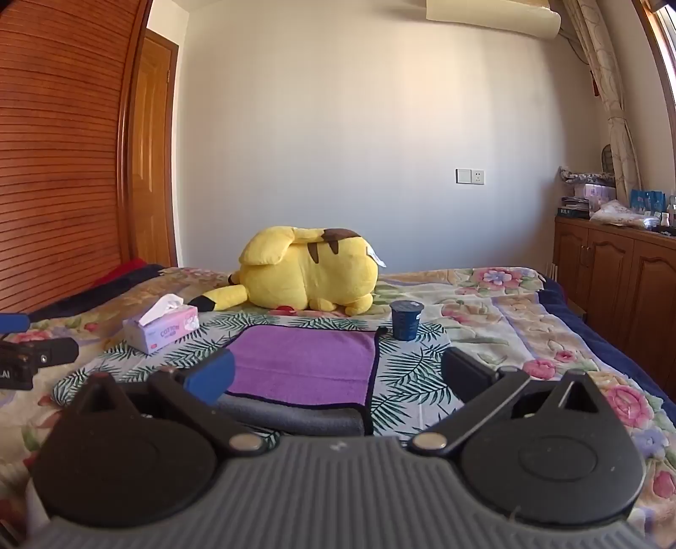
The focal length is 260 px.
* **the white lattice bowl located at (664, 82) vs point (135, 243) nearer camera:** Not visible.
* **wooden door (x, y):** (154, 148)
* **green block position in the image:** Green block not found.
